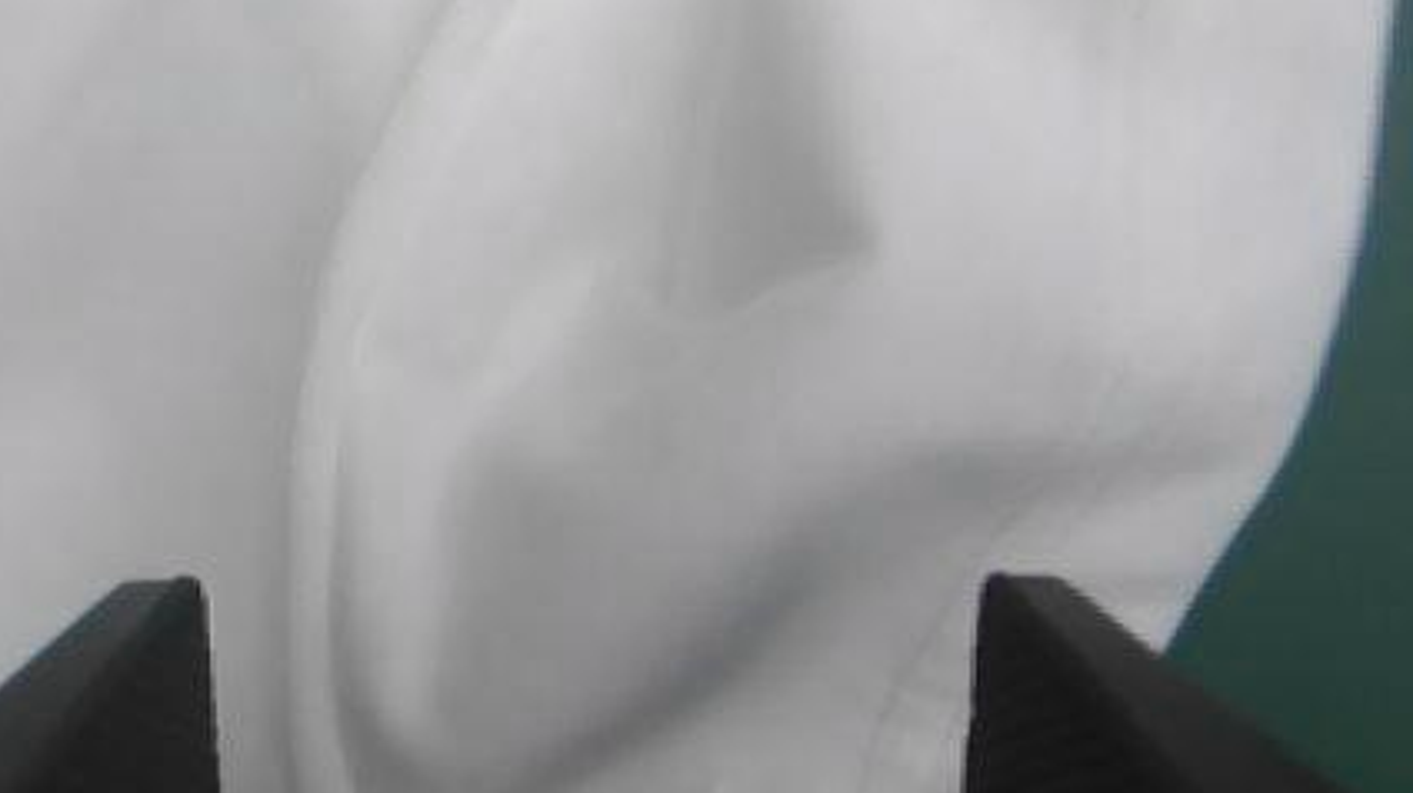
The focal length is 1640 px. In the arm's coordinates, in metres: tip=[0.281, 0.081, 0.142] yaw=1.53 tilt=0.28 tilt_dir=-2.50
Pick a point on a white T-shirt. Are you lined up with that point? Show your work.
White T-shirt: pixel (581, 121)
Where the gripper would land: (673, 463)
Error right in the picture ≈ -0.011 m
Error up in the picture ≈ 0.039 m
Picture right, in the arm's axes = (cos(yaw), sin(yaw)) = (cos(1.53), sin(1.53)) = (0.041, 0.999)
Picture up, in the arm's axes = (-sin(yaw), cos(yaw)) = (-0.999, 0.041)
Move = error right × picture right + error up × picture up = -0.011 × (0.041, 0.999) + 0.039 × (-0.999, 0.041) = (-0.039, -0.009) m
New position = tip + move = (0.281, 0.081) + (-0.039, -0.009) = (0.242, 0.072) m
Length of the move = √((-0.039)² + (-0.009)²) = 0.040 m
Lined up (within 0.02 m)? 0.040 ≥ 0.02, so no
